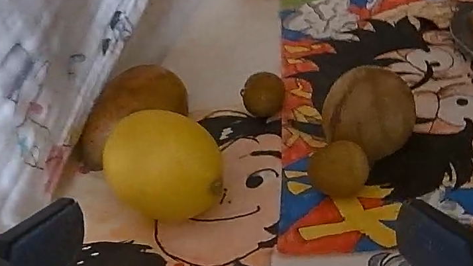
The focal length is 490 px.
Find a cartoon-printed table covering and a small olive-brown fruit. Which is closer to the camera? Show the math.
Cartoon-printed table covering: at (342, 29), depth ≈ 37.4 cm
Small olive-brown fruit: at (339, 168), depth ≈ 22.1 cm
Compare the depths: 22.1 < 37.4
Closer: small olive-brown fruit
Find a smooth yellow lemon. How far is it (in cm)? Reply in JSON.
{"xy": [163, 165], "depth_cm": 22.3}
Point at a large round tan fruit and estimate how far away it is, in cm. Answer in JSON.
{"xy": [369, 112], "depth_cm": 23.1}
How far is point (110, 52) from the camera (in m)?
0.29
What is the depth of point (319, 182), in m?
0.22
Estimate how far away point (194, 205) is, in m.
0.23
